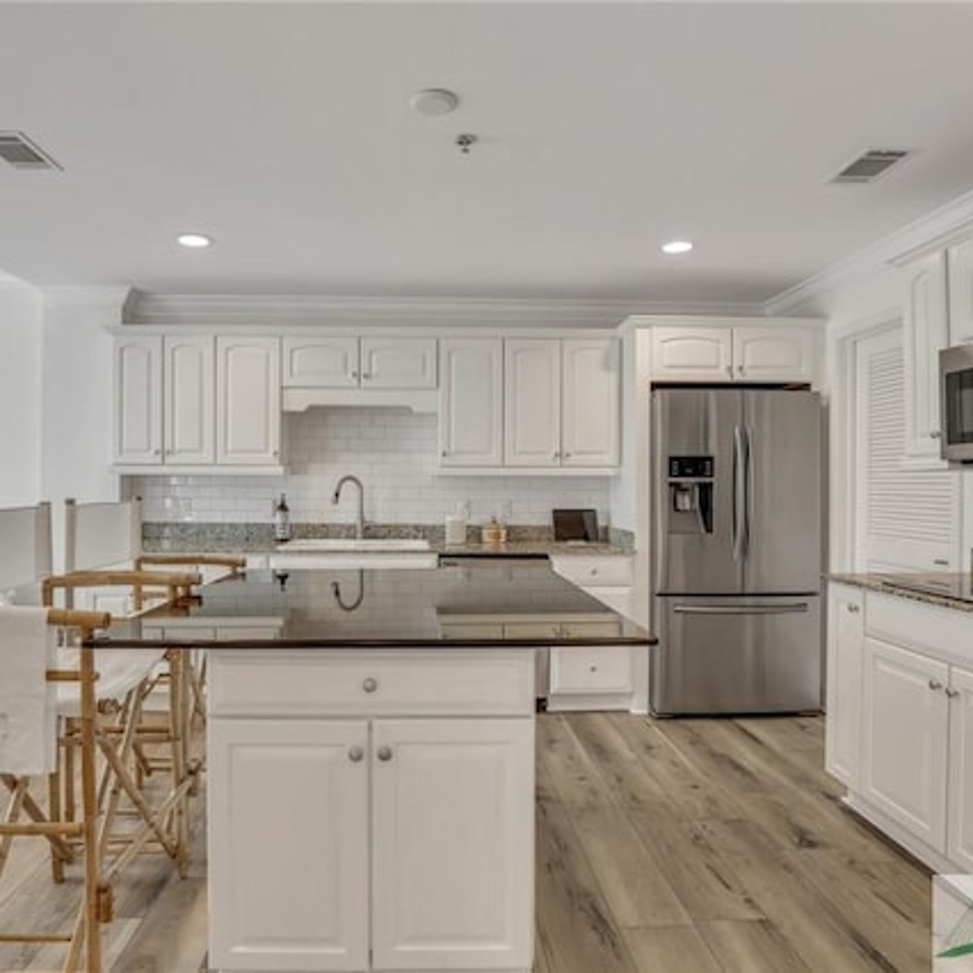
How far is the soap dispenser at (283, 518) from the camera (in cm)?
478.9
